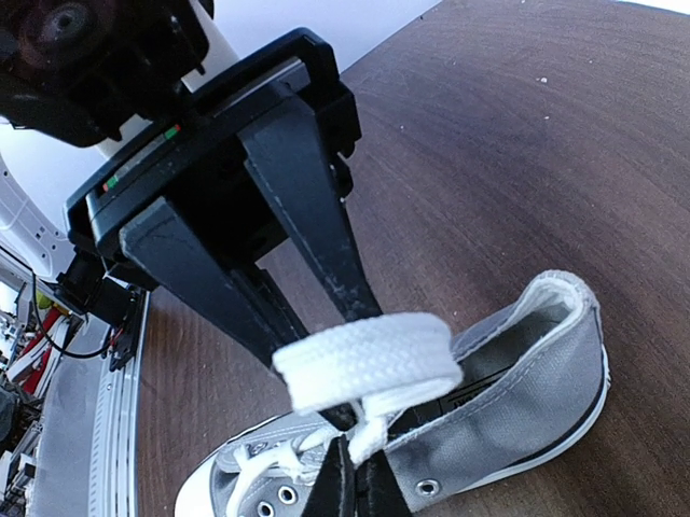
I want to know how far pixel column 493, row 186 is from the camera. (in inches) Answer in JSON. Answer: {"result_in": 9.0}
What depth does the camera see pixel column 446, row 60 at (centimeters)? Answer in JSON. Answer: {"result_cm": 36.9}
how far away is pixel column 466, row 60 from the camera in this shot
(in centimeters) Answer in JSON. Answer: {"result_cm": 34.6}
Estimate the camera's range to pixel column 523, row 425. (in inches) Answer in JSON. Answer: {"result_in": 4.0}
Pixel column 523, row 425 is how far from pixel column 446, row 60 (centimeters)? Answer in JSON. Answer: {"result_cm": 39.1}
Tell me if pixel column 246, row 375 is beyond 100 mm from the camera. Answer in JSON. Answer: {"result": true}
